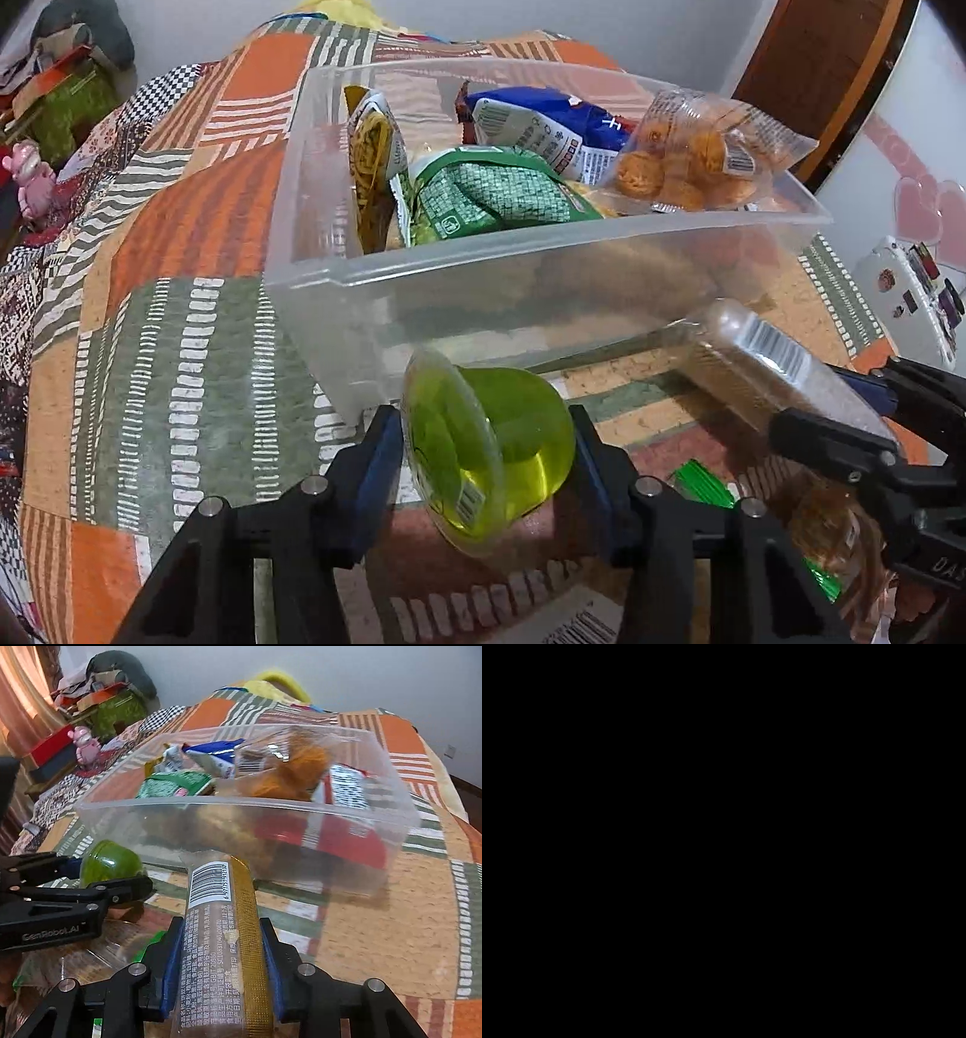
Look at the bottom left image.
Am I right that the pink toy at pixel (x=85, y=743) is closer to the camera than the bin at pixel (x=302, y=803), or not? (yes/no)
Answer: No
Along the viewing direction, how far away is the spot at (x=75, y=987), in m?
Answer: That's 0.053 m.
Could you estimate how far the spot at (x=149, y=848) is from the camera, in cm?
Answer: About 18.8 cm.
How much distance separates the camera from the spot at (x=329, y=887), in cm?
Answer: Somewhere near 16.4 cm.
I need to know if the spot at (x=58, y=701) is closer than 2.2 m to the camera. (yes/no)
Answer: Yes
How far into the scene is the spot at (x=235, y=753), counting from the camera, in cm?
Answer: Looks like 13.8 cm.
